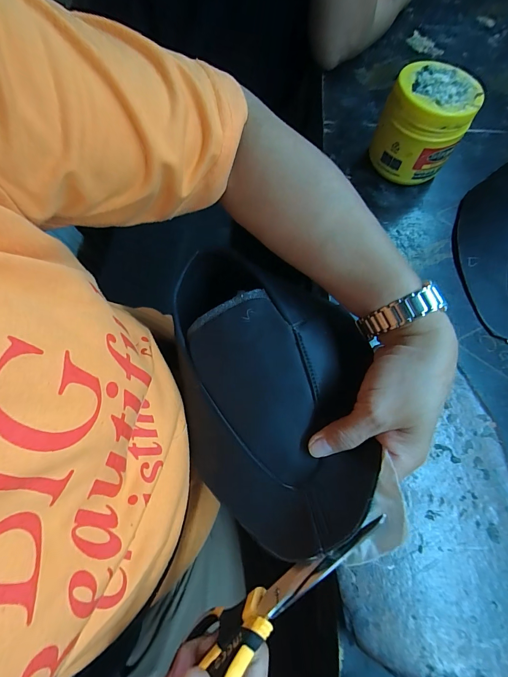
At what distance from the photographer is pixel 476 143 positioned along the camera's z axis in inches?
16.64

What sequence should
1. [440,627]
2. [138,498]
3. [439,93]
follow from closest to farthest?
[138,498]
[440,627]
[439,93]

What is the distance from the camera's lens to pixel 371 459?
0.704 ft

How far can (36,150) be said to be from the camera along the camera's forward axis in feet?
0.498

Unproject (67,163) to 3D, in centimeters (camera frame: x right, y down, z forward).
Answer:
(-9.4, -8.8, 16.1)

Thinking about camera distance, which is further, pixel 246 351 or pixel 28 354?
pixel 246 351

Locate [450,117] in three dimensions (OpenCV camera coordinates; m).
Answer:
(0.195, -0.220, 0.318)

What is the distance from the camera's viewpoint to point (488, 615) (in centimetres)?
25.4

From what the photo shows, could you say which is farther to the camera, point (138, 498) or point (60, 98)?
point (138, 498)

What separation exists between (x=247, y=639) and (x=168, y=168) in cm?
28.9

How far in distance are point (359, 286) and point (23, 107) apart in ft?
0.666

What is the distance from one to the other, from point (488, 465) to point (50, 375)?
0.349 meters

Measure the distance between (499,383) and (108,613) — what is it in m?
0.394

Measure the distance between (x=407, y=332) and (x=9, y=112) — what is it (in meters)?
0.237

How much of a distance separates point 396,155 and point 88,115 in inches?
13.29

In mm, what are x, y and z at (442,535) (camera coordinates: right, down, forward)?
(159, 166, 269)

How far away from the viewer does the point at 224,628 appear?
221 mm

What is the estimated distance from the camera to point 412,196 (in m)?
0.402

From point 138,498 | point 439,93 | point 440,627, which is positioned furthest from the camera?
point 439,93

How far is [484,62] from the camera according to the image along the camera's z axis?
1.558 ft

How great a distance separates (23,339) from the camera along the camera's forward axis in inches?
5.80

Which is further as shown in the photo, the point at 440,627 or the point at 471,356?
the point at 471,356

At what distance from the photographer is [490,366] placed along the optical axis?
1.105ft
